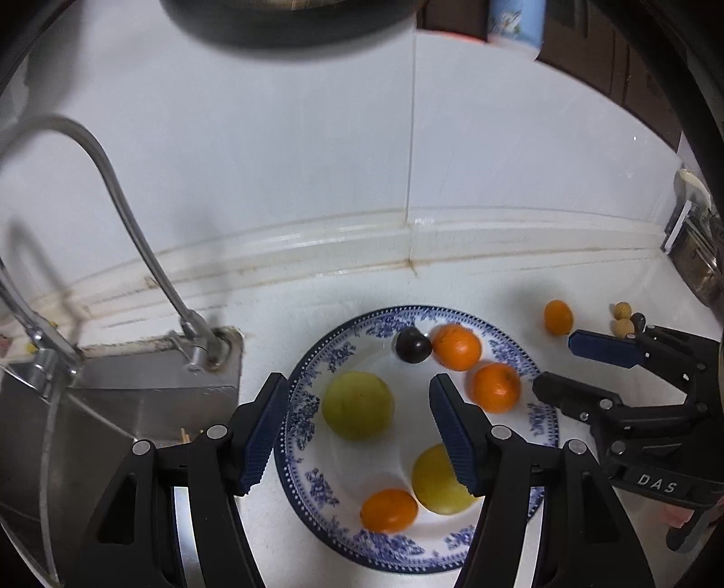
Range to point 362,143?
Around 8.3 in.

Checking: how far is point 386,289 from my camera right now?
Around 11.2 in.

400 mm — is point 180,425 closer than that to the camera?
Yes.

